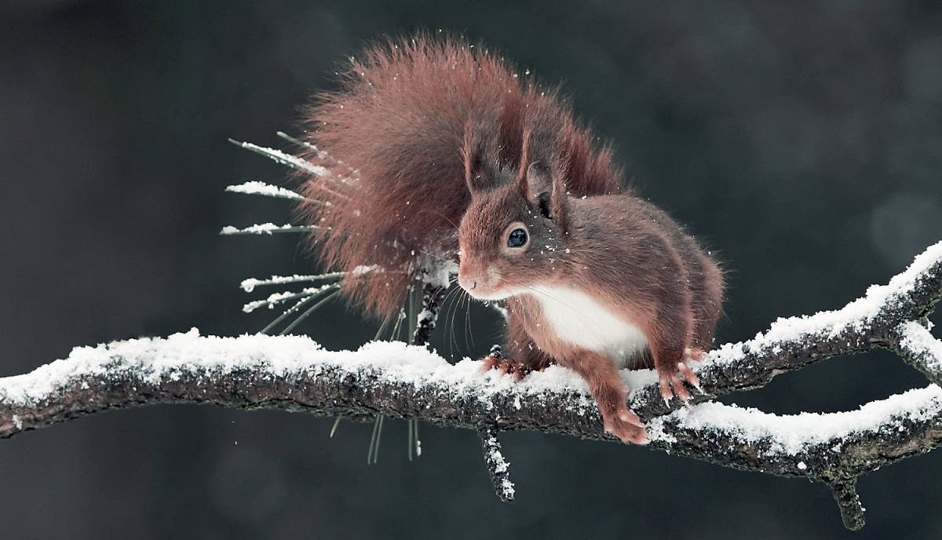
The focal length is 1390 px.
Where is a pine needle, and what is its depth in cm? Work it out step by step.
Position in the image: (282, 158)
Opposite edges: (229, 140), (328, 173)
Size in the image = √((328 - 229)² + (173 - 140)²) = 104 px
True size ≈ 4.4 cm
Depth = focal length × true size / size in the image = 1390 × 4.4 / 104 = 58.8 cm
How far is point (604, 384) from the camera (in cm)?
52.1
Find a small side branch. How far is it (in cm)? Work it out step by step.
Position in the image: (496, 464)
Opposite edges: (485, 426), (508, 501)
Size in the image = √((508 - 485)² + (501 - 426)²) = 78 px
True size ≈ 3.1 cm
Depth = focal length × true size / size in the image = 1390 × 3.1 / 78 = 55.2 cm
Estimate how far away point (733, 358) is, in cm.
49.6
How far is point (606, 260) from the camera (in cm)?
51.5
